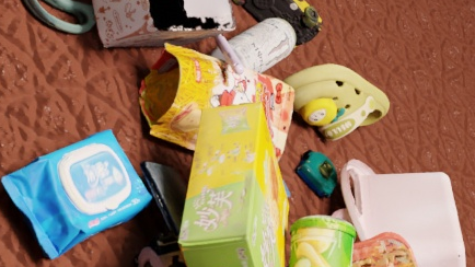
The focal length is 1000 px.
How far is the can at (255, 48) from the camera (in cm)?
129.5
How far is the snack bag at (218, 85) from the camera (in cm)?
118.0
